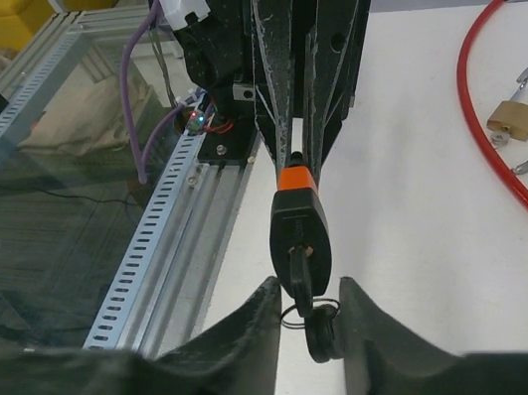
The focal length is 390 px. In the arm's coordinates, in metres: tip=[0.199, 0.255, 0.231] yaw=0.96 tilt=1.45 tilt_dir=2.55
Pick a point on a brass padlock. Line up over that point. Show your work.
Brass padlock: pixel (515, 118)
Where the gripper would land: (310, 286)
Offset right in the picture: about 0.200 m
Offset up in the picture: about 0.289 m
Picture right, in the arm's axes = (cos(yaw), sin(yaw)) = (cos(0.96), sin(0.96)) = (0.574, 0.819)
Picture up, in the arm's axes = (-sin(yaw), cos(yaw)) = (-0.819, 0.574)
Move = offset right * picture right + offset up * picture up = 0.200 * (0.574, 0.819) + 0.289 * (-0.819, 0.574) = (-0.122, 0.330) m
New position = tip + move = (0.199, 0.255) + (-0.122, 0.330) = (0.077, 0.585) m
Length of the move = sqrt((-0.122)^2 + 0.330^2) = 0.352 m
Lined up to begin with (within 0.02 m)? 0.352 >= 0.02, so no
